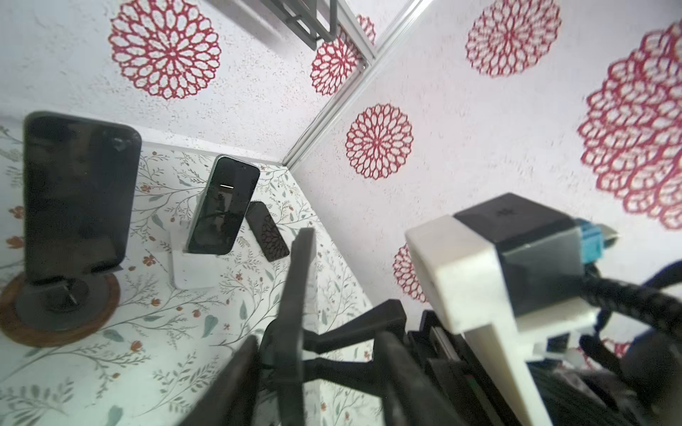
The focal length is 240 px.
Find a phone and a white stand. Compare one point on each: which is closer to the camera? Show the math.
Phone: at (233, 179), depth: about 34.8 cm
White stand: at (195, 269), depth: about 38.4 cm
Compare the depths: 34.8 < 38.4
Closer: phone
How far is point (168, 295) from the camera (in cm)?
34.1
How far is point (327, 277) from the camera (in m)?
0.62
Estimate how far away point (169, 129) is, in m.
0.53
